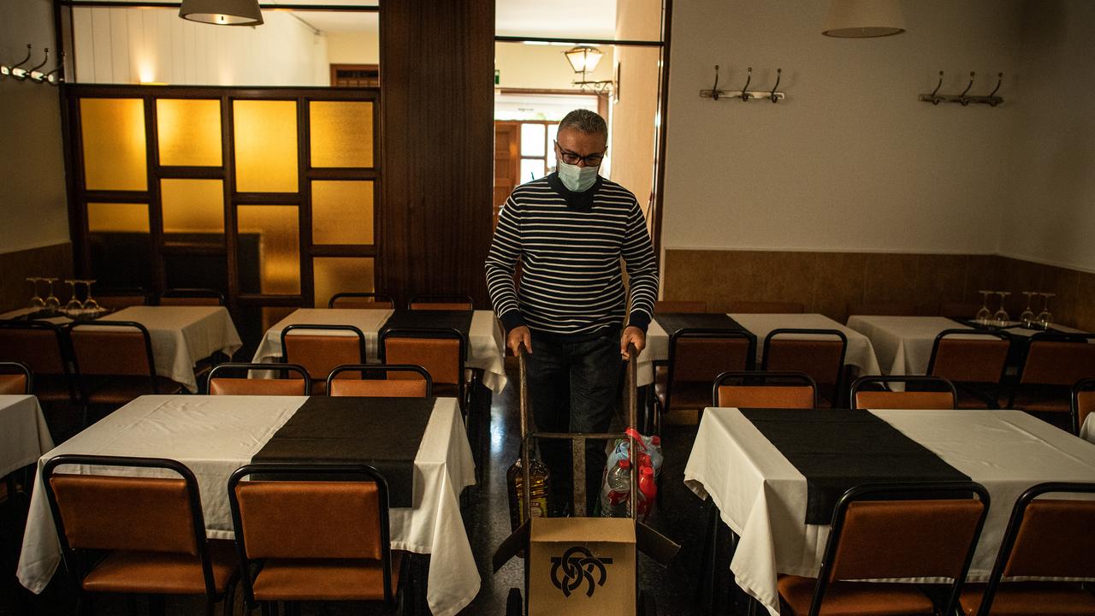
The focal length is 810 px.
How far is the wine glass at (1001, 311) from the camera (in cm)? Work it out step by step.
Edge pixels: (1003, 291), (1001, 327)
Physical size ~ 21.3 cm
Size in pixels = sqrt((1003 - 1001)**2 + (327 - 291)**2) = 36 px
Distance = focal length * physical size / size in pixels = 810 * 21.3 / 36 = 479.2 cm
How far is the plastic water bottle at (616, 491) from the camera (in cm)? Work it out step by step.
Edge pixels: (618, 460), (615, 517)
Physical size ~ 18.8 cm
Size in pixels = sqrt((618 - 615)**2 + (517 - 460)**2) = 57 px
Distance = focal length * physical size / size in pixels = 810 * 18.8 / 57 = 267.2 cm
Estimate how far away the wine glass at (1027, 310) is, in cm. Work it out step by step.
Edge pixels: (1030, 291), (1026, 328)
Physical size ~ 22.3 cm
Size in pixels = sqrt((1030 - 1026)**2 + (328 - 291)**2) = 37 px
Distance = focal length * physical size / size in pixels = 810 * 22.3 / 37 = 488.2 cm
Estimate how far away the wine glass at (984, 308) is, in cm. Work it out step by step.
Edge pixels: (987, 290), (982, 325)
Physical size ~ 21.4 cm
Size in pixels = sqrt((987 - 982)**2 + (325 - 290)**2) = 35 px
Distance = focal length * physical size / size in pixels = 810 * 21.4 / 35 = 495.3 cm
